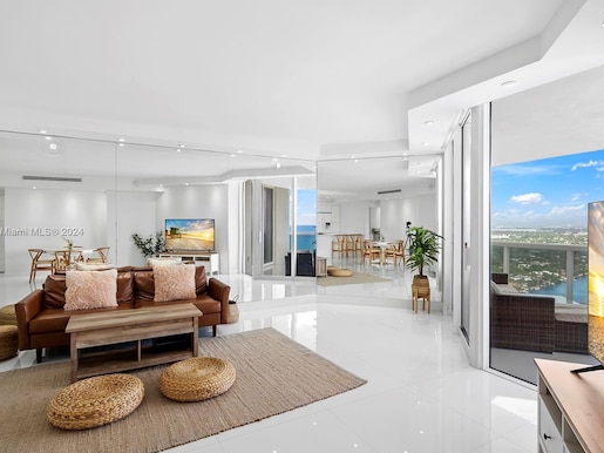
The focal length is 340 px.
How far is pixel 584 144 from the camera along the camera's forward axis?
8.60 ft

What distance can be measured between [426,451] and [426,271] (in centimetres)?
453

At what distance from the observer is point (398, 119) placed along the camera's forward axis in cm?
463

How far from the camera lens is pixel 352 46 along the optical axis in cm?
276

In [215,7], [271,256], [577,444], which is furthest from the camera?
[271,256]

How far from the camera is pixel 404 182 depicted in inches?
262

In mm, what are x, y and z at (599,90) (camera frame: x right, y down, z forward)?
(2290, -1039, 2619)

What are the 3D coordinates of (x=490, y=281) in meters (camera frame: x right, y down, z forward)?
(1.90, 0.55, 3.42)

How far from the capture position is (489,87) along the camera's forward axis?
3.04 metres

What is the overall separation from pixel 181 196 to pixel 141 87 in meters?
2.21

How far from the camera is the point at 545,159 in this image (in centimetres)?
295

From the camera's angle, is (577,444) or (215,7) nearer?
(577,444)

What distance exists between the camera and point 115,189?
16.6ft

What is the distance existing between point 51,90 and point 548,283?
17.4 ft

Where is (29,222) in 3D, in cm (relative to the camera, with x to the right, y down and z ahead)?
(-359, -5, 462)

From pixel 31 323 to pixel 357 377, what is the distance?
3303 mm

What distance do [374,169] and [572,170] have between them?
13.0 ft

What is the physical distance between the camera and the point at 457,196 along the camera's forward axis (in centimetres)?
468

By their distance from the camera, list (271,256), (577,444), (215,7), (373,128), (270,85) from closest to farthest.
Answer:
1. (577,444)
2. (215,7)
3. (270,85)
4. (373,128)
5. (271,256)

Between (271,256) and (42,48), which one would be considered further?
(271,256)

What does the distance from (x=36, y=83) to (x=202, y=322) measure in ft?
10.2

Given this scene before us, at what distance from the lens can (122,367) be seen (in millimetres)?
3286

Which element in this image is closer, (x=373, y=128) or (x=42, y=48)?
(x=42, y=48)
